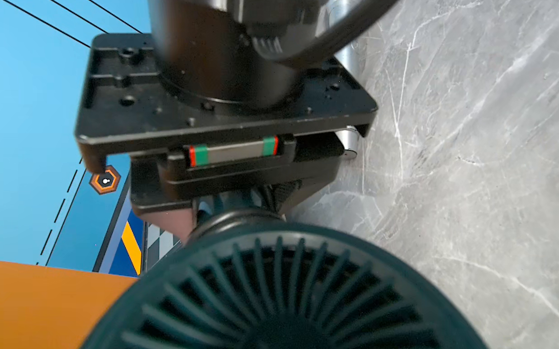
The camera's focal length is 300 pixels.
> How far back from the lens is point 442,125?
25.9 cm
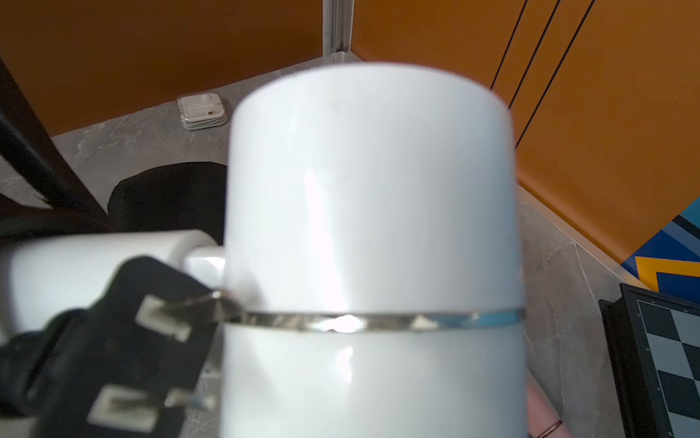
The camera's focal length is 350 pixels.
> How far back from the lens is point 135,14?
51.0 cm
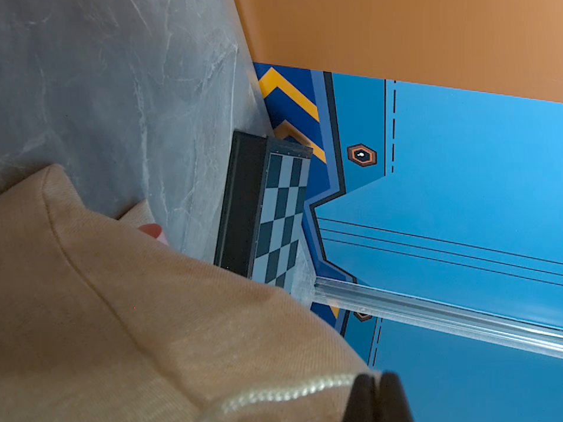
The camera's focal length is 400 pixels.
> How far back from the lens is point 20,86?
23.1 cm
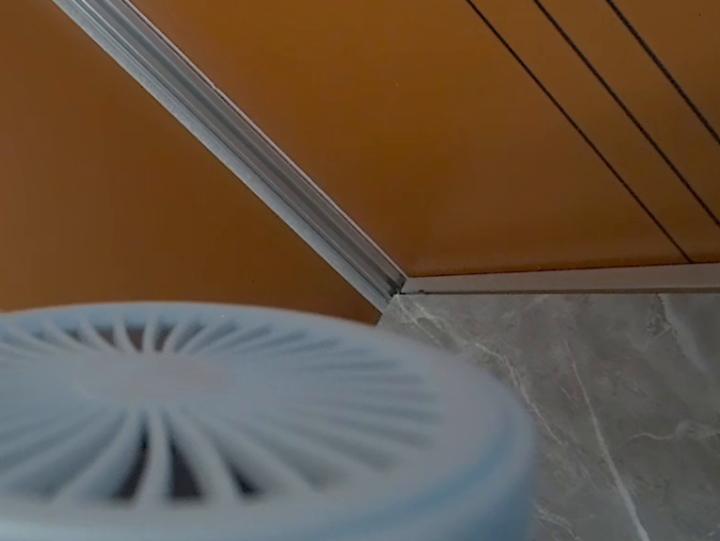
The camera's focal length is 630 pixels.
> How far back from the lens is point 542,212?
64.0 cm
